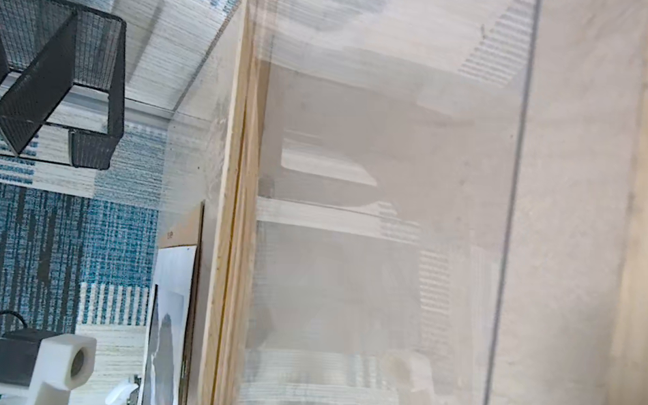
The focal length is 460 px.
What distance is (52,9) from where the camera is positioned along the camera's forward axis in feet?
1.891

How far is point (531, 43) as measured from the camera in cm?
12.9

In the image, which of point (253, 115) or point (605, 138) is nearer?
point (605, 138)

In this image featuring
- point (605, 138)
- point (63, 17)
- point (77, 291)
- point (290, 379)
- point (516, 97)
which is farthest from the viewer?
point (77, 291)

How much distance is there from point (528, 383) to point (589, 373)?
0.061 ft

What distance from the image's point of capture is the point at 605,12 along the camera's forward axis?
0.354 feet

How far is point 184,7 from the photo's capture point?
60.9 centimetres

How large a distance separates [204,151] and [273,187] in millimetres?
258

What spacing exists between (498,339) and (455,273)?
0.090 feet

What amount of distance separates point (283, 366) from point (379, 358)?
0.103 meters

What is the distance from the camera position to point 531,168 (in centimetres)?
12.0

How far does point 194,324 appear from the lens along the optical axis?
0.494 meters

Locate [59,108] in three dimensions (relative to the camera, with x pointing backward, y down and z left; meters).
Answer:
(-0.934, -0.138, 0.434)

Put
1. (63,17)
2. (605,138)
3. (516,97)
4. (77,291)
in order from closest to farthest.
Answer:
(605,138)
(516,97)
(63,17)
(77,291)

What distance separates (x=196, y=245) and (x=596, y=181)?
1.525ft

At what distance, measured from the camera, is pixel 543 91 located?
0.121 meters

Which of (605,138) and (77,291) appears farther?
(77,291)

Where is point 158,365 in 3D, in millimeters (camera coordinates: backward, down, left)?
(-646, 206, 212)

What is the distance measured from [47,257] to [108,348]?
0.179 meters

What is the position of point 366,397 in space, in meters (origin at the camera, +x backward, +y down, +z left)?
(-0.177, 0.074, -0.017)

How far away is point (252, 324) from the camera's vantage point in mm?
322

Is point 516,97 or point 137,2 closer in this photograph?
point 516,97

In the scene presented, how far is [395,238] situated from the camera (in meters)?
0.177
